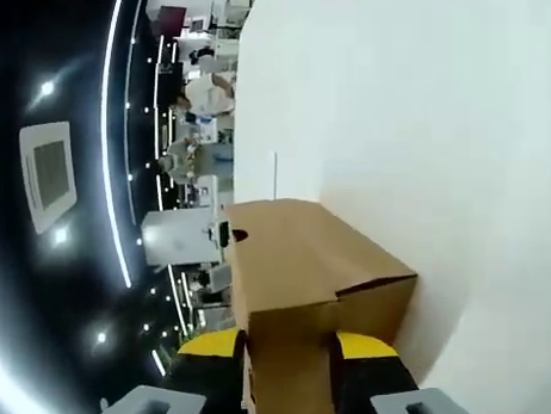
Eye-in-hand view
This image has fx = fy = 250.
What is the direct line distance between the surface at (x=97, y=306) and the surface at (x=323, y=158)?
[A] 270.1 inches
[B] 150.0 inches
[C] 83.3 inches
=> [B]
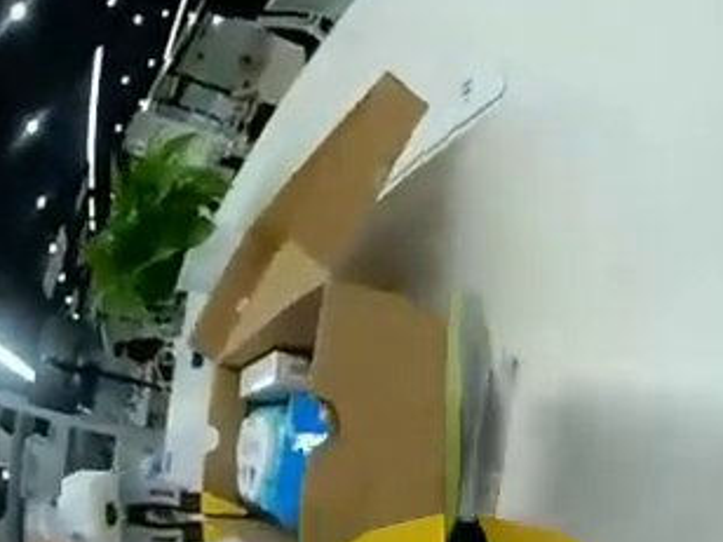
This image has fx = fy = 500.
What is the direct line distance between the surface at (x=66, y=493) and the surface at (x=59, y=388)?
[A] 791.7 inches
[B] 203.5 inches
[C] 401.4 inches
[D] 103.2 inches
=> [D]
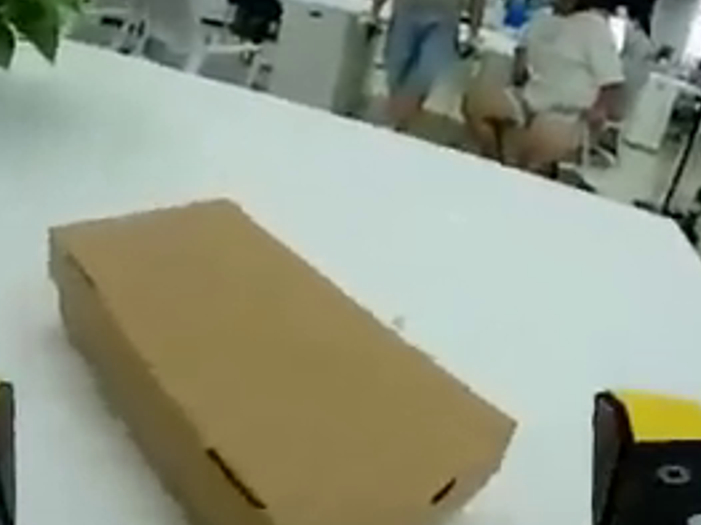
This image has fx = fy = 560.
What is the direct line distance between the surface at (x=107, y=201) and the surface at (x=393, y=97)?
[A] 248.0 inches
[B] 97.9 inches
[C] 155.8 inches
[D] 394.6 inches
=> [B]
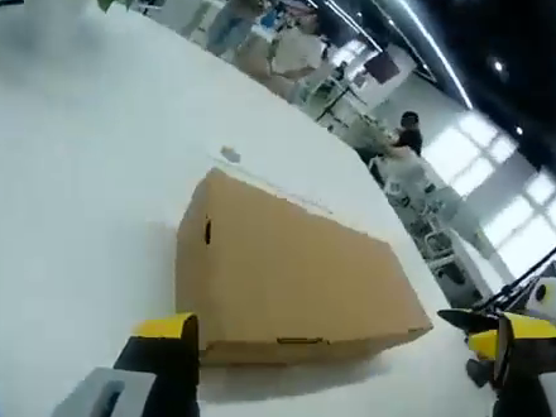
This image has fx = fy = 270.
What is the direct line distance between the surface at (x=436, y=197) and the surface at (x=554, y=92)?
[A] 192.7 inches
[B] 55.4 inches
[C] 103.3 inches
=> [C]
